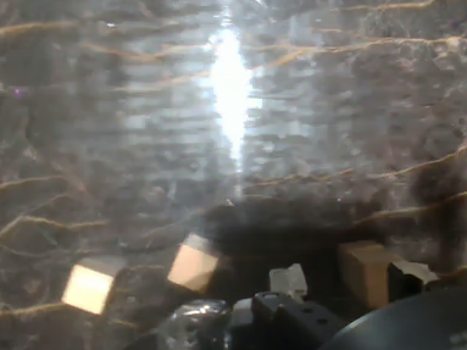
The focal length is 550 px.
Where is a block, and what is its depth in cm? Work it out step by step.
Location: (94, 272)
Edges: (79, 308), (103, 256)
Apparent size = sqrt((103 - 79)^2 + (308 - 256)^2) = 57 px
Actual size: about 3.1 cm
Depth = focal length * actual size / apparent size = 550 * 3.1 / 57 = 29.9 cm
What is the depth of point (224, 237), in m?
0.297
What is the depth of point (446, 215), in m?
0.301
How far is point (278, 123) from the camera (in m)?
0.297
